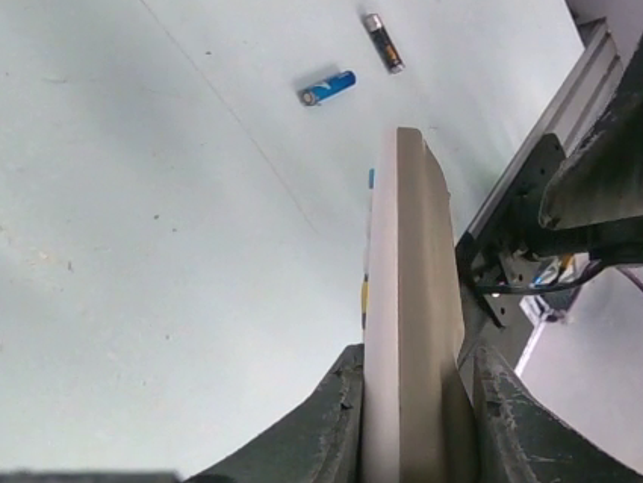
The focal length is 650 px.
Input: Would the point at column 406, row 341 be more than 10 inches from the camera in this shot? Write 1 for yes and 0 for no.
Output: 0
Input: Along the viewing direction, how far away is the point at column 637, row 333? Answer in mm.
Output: 700 millimeters.
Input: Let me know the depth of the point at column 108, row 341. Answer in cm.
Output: 32.7 centimeters.
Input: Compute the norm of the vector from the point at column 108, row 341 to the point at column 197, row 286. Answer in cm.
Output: 5.4 centimeters.
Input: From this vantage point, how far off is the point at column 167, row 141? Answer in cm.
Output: 35.9 centimeters.
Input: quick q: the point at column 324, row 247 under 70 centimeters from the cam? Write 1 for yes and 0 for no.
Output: 1
